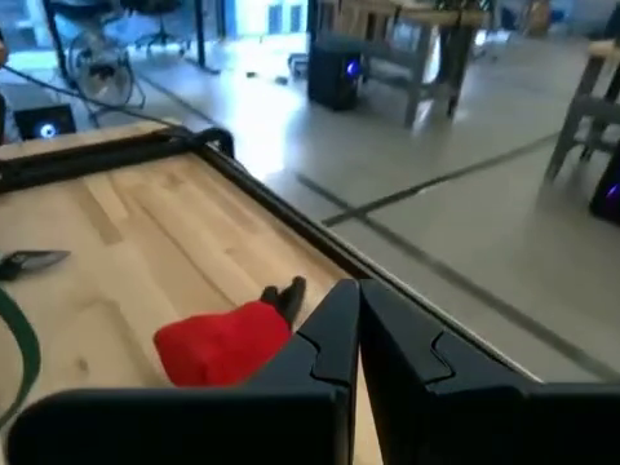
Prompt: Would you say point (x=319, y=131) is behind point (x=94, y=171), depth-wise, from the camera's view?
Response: Yes

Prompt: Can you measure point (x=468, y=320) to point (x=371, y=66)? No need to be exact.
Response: Around 2.7m

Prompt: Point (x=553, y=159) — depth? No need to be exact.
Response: Around 2.8m

